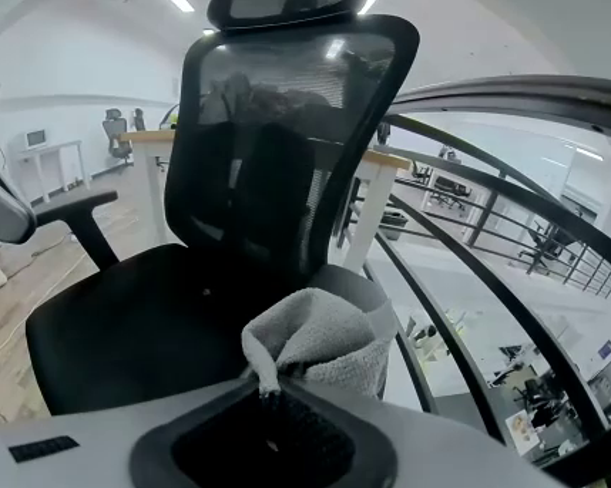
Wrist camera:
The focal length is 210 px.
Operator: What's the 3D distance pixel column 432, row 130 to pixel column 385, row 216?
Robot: Close to 71.6 cm.
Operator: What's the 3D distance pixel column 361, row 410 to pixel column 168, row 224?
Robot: Close to 62.6 cm.
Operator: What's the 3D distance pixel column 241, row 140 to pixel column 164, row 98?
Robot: Close to 572.3 cm.
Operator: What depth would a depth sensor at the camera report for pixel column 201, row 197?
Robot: 45.4 cm or so.
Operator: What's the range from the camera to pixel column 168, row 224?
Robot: Close to 52.9 cm.
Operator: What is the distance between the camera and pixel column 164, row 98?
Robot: Close to 396.3 cm.
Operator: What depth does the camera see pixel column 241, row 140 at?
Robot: It's roughly 39.9 cm from the lens.
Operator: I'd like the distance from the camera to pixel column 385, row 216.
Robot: 171.7 cm, roughly.
